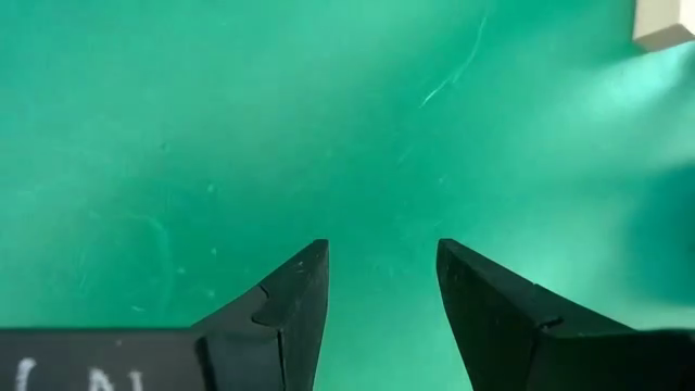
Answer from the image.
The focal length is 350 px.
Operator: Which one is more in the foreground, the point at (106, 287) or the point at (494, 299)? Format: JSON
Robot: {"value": "point at (494, 299)"}
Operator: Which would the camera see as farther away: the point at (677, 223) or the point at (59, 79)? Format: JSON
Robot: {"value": "point at (677, 223)"}
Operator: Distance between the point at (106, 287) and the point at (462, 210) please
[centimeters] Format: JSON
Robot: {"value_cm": 15.6}
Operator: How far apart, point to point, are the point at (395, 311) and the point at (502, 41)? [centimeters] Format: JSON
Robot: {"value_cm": 15.9}
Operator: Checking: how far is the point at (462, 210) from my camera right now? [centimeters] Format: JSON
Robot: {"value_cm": 18.4}
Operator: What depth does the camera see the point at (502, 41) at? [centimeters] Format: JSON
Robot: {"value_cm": 19.7}
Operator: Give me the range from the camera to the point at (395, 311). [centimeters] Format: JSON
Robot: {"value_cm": 16.4}
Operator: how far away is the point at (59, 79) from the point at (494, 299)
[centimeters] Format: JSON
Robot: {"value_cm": 13.7}
